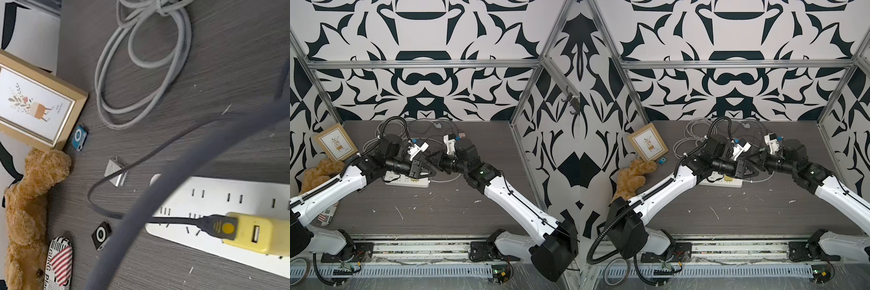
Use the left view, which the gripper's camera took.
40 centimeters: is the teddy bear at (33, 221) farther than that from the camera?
Yes.

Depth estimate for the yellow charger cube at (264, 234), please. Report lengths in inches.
Roughly 10.4 inches from the viewpoint.

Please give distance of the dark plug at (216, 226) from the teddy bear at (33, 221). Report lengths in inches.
approx 16.2 inches

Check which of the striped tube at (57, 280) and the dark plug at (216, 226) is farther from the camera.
The striped tube is deeper.

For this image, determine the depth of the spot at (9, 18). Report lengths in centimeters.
The spot at (9, 18) sits about 73.5 centimeters away.

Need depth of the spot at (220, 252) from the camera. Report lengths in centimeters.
Around 33.8 centimeters.

